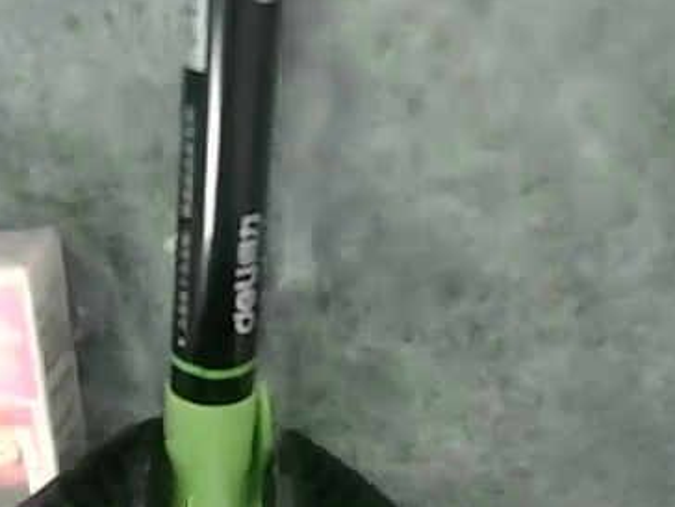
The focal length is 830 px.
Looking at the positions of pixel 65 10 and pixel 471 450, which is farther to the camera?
pixel 471 450

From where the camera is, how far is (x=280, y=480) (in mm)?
114

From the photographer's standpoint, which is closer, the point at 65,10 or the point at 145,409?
the point at 65,10

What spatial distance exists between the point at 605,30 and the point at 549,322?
3.8 cm

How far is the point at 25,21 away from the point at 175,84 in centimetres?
1.9

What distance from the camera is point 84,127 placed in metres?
0.11

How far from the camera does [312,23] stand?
0.10 m

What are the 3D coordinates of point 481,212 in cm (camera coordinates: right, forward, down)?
(1.9, 11.2, -0.5)

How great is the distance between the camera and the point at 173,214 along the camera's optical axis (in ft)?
0.36

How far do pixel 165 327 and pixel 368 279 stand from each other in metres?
0.03

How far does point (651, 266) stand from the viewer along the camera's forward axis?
4.57 inches

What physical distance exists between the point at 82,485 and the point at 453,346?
0.179 feet

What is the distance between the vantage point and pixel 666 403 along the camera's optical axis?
0.12 meters

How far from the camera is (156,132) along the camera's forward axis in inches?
4.22

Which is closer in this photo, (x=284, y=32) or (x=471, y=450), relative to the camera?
(x=284, y=32)

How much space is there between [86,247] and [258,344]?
28 millimetres

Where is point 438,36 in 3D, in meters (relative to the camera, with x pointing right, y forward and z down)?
(0.012, 0.104, -0.026)

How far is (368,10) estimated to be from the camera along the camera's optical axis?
103mm

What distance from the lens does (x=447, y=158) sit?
4.32 inches

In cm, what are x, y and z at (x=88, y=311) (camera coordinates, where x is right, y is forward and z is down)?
(-3.5, 11.6, 0.8)

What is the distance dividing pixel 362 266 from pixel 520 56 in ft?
0.11
